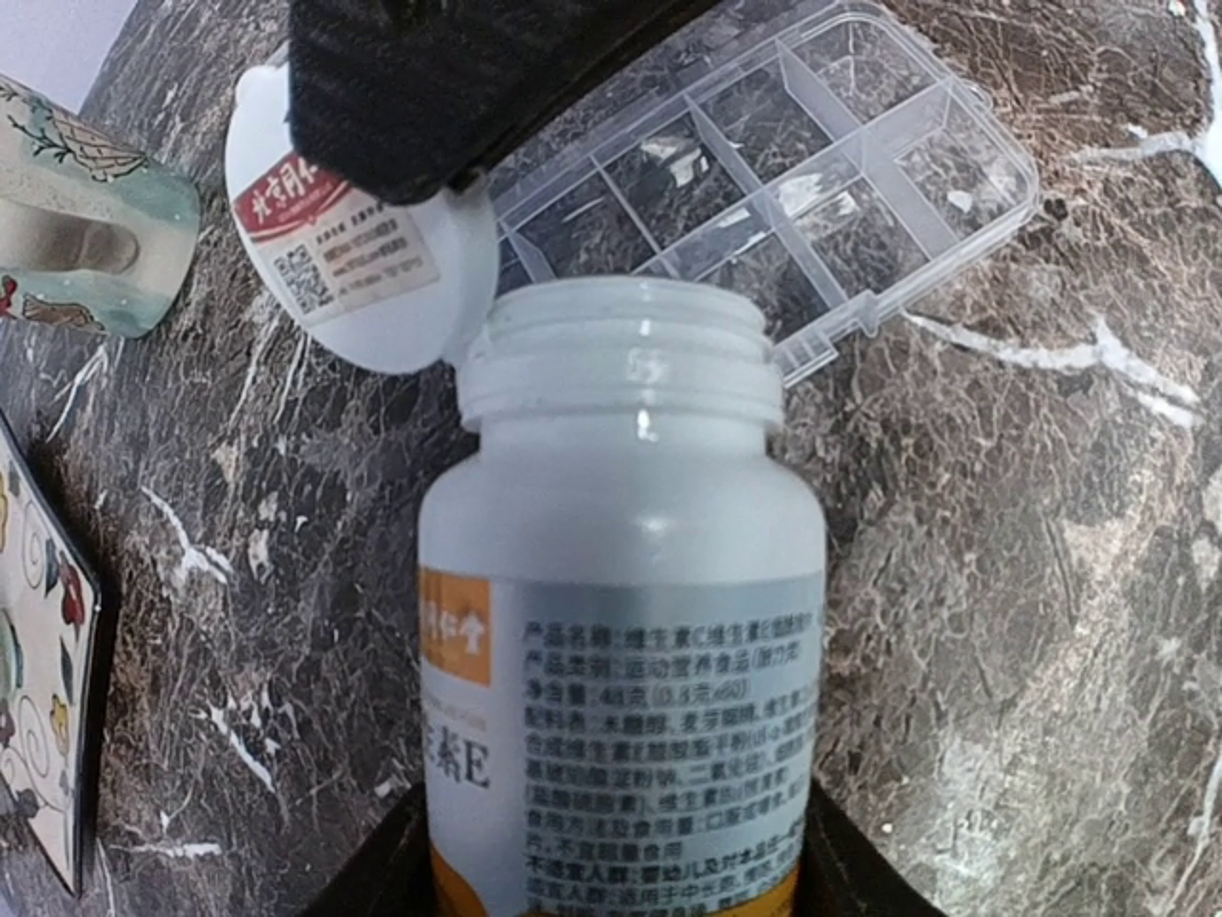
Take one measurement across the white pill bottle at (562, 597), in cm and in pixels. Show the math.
Real size ~ 4.3 cm
Edge pixels: (421, 597), (823, 597)
Apparent size = 823 - 421 = 402 px
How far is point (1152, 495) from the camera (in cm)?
10.1
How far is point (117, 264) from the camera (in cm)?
18.7
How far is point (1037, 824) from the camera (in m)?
0.10
